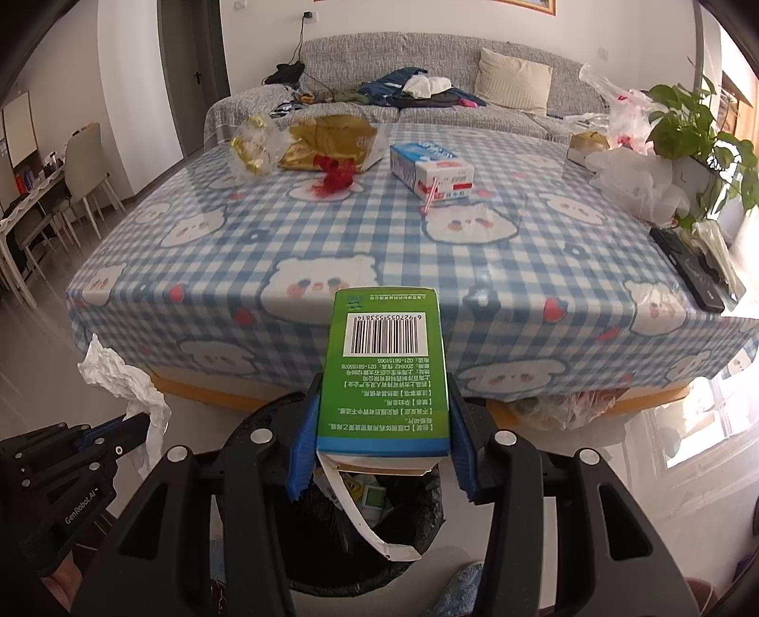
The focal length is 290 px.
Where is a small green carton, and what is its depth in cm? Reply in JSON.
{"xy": [383, 386], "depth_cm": 10.4}
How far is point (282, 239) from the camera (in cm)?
27.8
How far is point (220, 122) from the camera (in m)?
0.984
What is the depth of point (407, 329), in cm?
11.9
